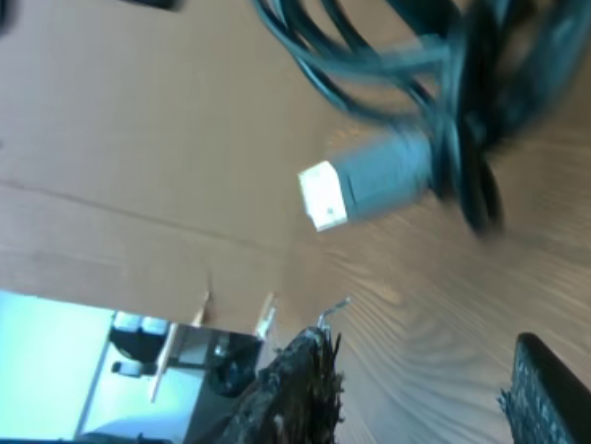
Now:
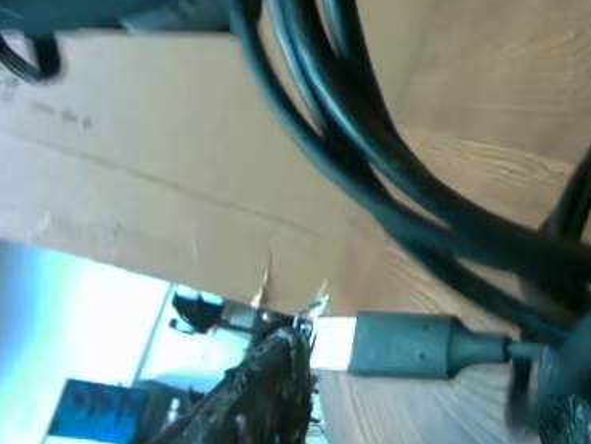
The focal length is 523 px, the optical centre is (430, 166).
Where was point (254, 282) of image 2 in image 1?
[196, 302]
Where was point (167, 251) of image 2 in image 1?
[96, 275]
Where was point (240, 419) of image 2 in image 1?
on the gripper
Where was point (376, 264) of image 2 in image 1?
[319, 267]
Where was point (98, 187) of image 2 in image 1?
[13, 212]
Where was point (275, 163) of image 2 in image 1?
[208, 174]
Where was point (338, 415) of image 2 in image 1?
hidden
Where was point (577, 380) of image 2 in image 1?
on the gripper
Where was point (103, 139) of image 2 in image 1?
[16, 160]
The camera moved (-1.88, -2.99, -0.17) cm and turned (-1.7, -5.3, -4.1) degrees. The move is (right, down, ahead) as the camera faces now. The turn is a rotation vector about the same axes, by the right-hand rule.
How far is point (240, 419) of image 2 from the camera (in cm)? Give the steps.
Same point in image 1: it moves with the camera, so can't triangulate
Depth by eye ≈ 6.2 cm
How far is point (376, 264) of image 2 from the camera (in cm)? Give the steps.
Same point in image 1: (319, 267)
Lens distortion: small
Corrected for the turn = (319, 267) rotated by (1.7, 5.3, 4.1) degrees = (363, 243)
Shift in y = 243 − 264 = -21 px
Pixels from centre = 243 − 166 = 77 px
Depth = (focal length × move down − pixels from centre × move ahead) / shift = (523 × (-2.99) − 77 × (-0.17)) / (-21) = (-1563.77 − (-13.09)) / (-21) = -1550.68 / (-21) = 73.8 cm
